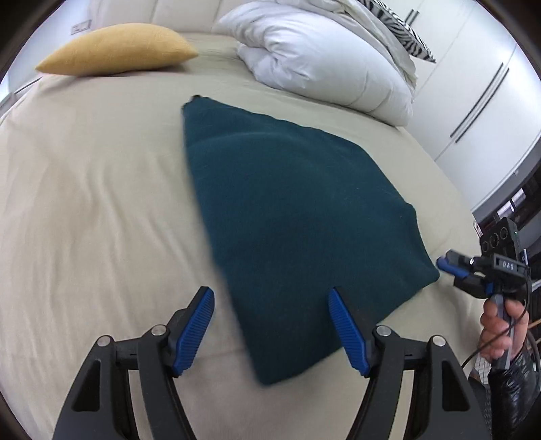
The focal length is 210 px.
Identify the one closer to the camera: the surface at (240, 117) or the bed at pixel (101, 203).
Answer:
The bed at pixel (101, 203) is closer to the camera.
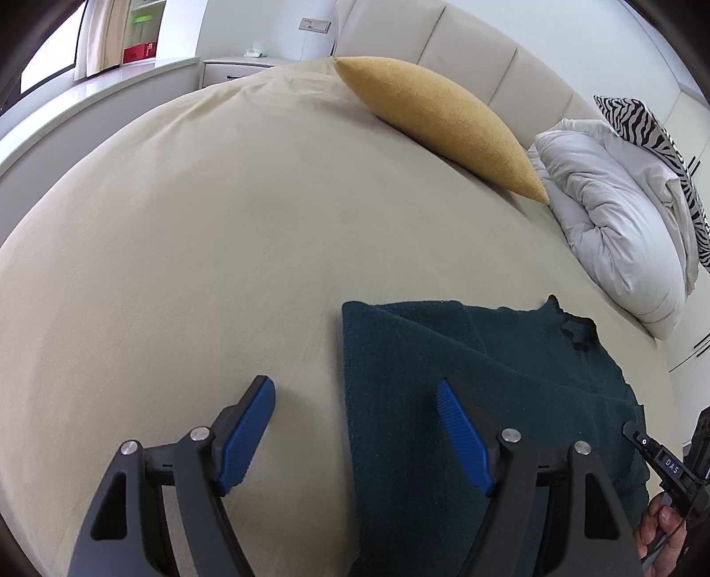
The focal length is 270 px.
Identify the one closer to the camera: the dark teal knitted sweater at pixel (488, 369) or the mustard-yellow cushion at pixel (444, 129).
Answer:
The dark teal knitted sweater is closer to the camera.
